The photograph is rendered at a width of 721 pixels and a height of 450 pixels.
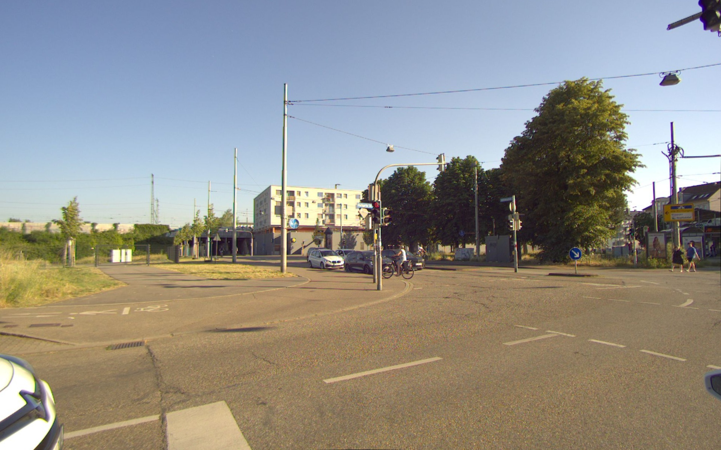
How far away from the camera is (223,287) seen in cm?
1304

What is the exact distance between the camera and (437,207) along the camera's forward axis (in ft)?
177

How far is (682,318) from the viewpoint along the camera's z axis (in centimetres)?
685

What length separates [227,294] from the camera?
11846 mm

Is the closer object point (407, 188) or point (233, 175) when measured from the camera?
point (233, 175)

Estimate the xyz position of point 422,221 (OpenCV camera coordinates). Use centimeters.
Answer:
(880, -91, 5469)

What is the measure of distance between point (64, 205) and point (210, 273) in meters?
20.7

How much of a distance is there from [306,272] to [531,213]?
81.5ft

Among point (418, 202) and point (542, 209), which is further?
point (418, 202)

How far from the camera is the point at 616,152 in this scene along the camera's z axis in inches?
1171

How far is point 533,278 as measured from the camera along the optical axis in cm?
1506

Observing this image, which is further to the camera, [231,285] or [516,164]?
[516,164]

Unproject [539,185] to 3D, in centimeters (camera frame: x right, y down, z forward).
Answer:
(1623, -377, 3395)

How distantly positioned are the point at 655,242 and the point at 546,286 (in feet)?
73.4

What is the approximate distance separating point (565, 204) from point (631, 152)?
7148 millimetres

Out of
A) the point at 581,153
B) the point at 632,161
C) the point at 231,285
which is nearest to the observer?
the point at 231,285

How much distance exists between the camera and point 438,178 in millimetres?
49594

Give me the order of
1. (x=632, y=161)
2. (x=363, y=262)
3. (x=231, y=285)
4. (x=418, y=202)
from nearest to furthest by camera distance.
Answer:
1. (x=231, y=285)
2. (x=363, y=262)
3. (x=632, y=161)
4. (x=418, y=202)

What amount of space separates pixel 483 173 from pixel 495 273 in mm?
42507

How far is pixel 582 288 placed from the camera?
11.4m

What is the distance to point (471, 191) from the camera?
48903mm

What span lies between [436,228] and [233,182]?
1368 inches

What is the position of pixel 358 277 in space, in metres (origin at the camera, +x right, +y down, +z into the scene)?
(-0.23, 2.23, 17.32)
